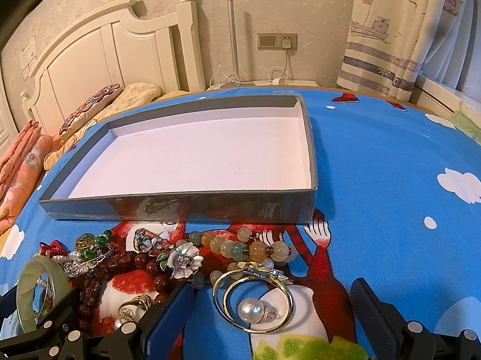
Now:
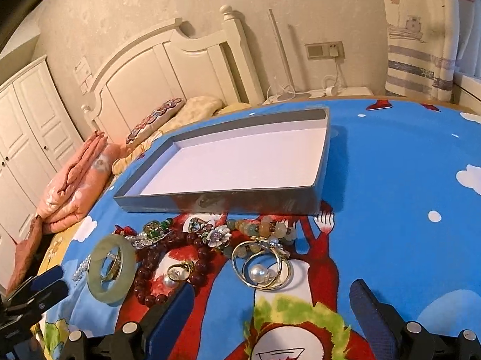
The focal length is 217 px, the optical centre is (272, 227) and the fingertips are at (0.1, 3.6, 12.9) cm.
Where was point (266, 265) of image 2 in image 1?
[256, 297]
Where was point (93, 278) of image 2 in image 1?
[25, 316]
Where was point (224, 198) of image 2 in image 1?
[178, 201]
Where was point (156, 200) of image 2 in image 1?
[89, 204]
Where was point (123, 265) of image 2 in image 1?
[57, 299]
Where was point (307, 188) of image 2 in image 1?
[302, 192]
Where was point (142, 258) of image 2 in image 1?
[79, 289]
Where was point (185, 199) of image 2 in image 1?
[126, 203]
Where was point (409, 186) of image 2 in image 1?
[398, 188]
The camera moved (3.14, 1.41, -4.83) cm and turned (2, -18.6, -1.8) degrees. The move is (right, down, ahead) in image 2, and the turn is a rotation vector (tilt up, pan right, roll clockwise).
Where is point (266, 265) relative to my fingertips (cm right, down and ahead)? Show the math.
In image 1: (256, 297)
Lens distortion: small
Without the rotation = (256, 297) rotated by (-2, 18.6, 1.8) degrees = (325, 308)
Shift in x = 325 - 266 = 59 px
Pixels from centre = 325 - 272 = 53 px
Depth = (focal length × move right - pixels from centre × move ahead) / shift = (217 × 3.14 - 53 × (-4.83)) / 59 = (681.38 - (-255.99)) / 59 = 937.37 / 59 = 15.9 cm
Right of the camera = (x - centre x) × depth / focal length = (266 - 272) × 15.9 / 217 = -0.4 cm
Down from the camera = (y - centre y) × depth / focal length = (265 - 227) × 15.9 / 217 = 2.8 cm
From the fingertips = (right, down, depth) - fingertips = (-0.4, 2.8, 15.9) - (0.1, 3.6, 12.9) = (-0.5, -0.8, 3.0) cm
Between the fingers? no
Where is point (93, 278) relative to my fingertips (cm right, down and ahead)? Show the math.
In image 1: (25, 316)
Lens distortion: too large to triangulate
Depth by eye ≈ 17.9 cm
Right of the camera ≈ -20.6 cm
Down from the camera ≈ 5.8 cm
From the fingertips = (right, down, depth) - fingertips = (-20.6, 5.8, 17.9) - (0.1, 3.6, 12.9) = (-20.7, 2.2, 5.0) cm
Between the fingers? no
